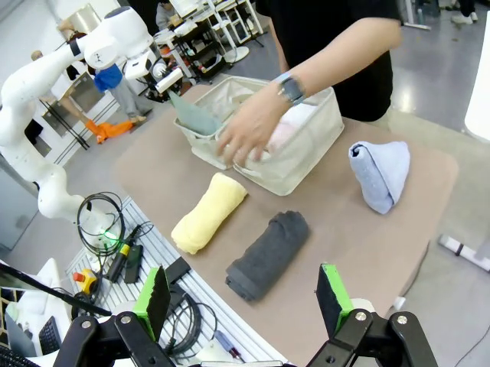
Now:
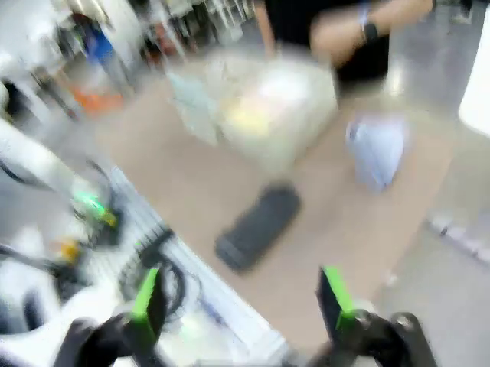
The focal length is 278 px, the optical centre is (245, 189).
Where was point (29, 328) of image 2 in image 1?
[43, 353]
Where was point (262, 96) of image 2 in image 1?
hidden
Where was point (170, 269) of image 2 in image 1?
[183, 297]
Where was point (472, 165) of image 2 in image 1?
[484, 181]
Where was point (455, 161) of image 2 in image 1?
[467, 179]
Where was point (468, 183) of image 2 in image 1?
[481, 200]
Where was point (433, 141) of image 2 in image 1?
[438, 159]
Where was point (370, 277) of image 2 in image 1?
[379, 300]
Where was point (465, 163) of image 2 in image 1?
[477, 179]
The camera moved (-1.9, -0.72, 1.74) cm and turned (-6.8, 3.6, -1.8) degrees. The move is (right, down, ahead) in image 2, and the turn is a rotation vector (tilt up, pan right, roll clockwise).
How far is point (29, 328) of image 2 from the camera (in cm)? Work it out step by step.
Same point in image 1: (43, 353)
Lens distortion: too large to triangulate
Depth by eye: about 69.8 cm
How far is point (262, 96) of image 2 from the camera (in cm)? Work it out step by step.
Same point in image 1: hidden, so can't triangulate
Depth by eye: about 72.1 cm
